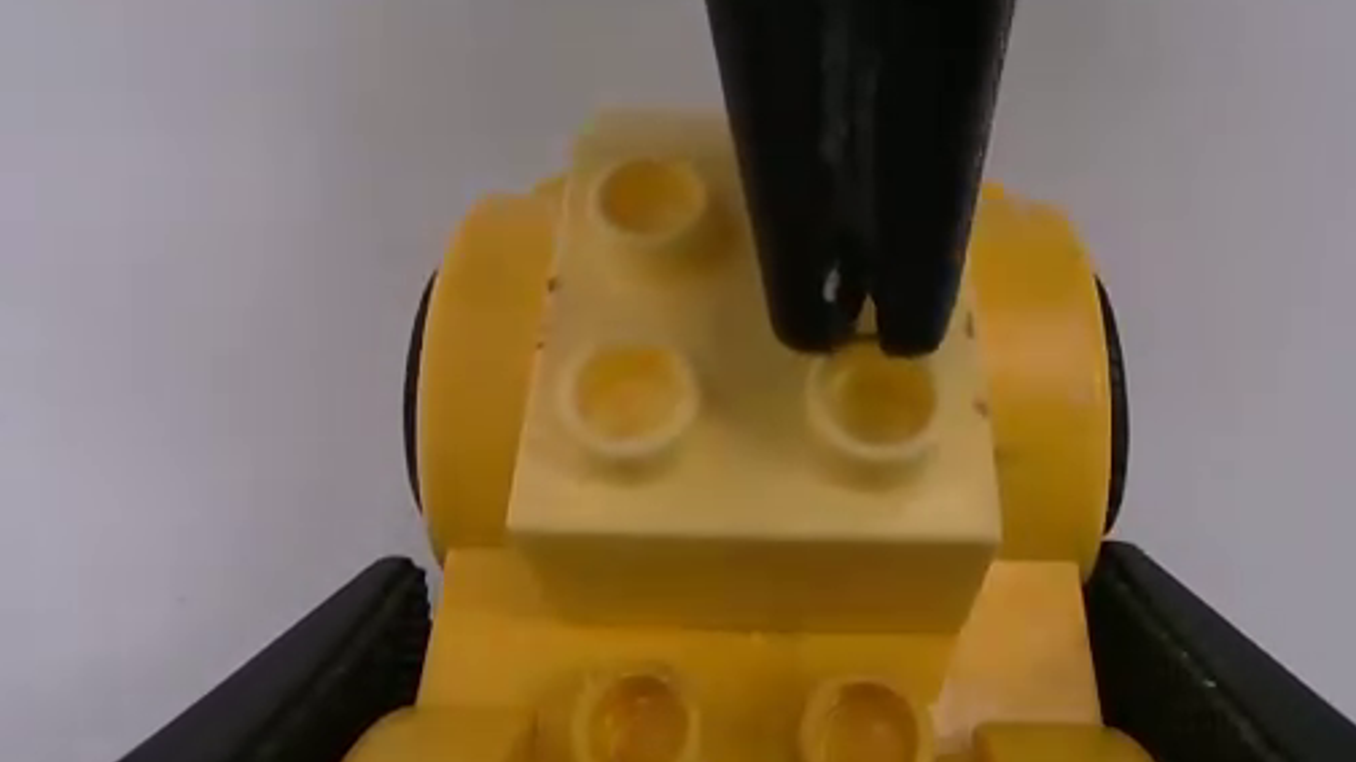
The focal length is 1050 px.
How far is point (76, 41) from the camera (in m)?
0.15
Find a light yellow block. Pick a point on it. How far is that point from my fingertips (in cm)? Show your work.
Where the fingertips would meet: pixel (752, 612), depth ≈ 9.5 cm
Light yellow block: pixel (684, 491), depth ≈ 6.7 cm
Forward = object depth − fingertip depth = 6.7 − 9.5 = -2.8 cm
Right of the fingertips ≈ -0.4 cm
Down from the fingertips ≈ -1.8 cm
Straight-line distance = √(forward² + right² + down²) = √((-2.8)² + (-0.4)² + (-1.8)²) = 3.4 cm
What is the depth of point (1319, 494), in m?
0.11
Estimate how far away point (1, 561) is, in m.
0.11
